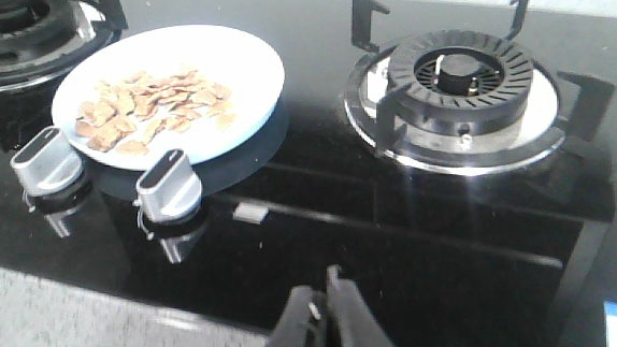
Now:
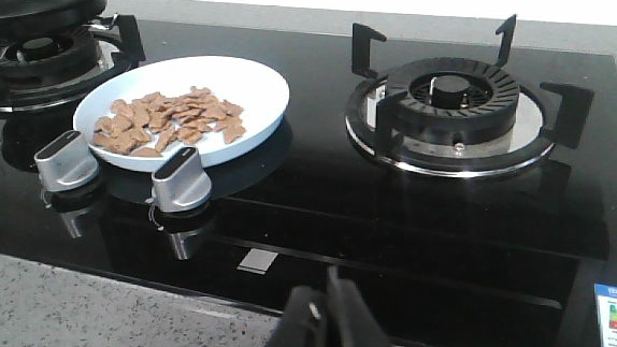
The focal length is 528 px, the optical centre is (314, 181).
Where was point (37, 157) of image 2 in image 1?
[14, 161]
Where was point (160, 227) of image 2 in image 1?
[150, 234]
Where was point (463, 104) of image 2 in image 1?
[472, 88]
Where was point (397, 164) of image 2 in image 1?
[399, 159]
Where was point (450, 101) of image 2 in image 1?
[458, 85]
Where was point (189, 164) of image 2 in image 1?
[177, 170]
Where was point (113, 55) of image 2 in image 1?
[93, 23]
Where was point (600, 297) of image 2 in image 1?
[610, 317]
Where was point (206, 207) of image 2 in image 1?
[198, 211]
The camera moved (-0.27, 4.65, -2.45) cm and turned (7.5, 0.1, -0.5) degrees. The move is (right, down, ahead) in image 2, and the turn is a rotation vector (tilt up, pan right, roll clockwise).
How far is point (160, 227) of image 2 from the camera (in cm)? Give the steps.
Match in image 1: (150, 234)
Lens distortion: small
Corrected for the turn = (150, 234) rotated by (-7.5, -0.1, 0.5) degrees = (145, 304)
Shift in y = 304 - 227 = 77 px
Pixels from centre = 304 - 181 = 123 px
Depth = (focal length * move down - pixels from centre * move ahead) / shift = (528 * 4.65 - 123 * (-2.45)) / 77 = (2455.2 - (-301.35)) / 77 = 2756.55 / 77 = 35.8 cm
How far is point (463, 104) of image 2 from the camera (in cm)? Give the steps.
Match in image 1: (472, 88)
Lens distortion: small
Corrected for the turn = (472, 88) rotated by (-7.5, -0.1, 0.5) degrees = (469, 159)
Shift in y = 159 - 104 = 55 px
Pixels from centre = 159 - 181 = -22 px
Depth = (focal length * move down - pixels from centre * move ahead) / shift = (528 * 4.65 - (-22) * (-2.45)) / 55 = (2455.2 - 53.9) / 55 = 2401.3 / 55 = 43.7 cm
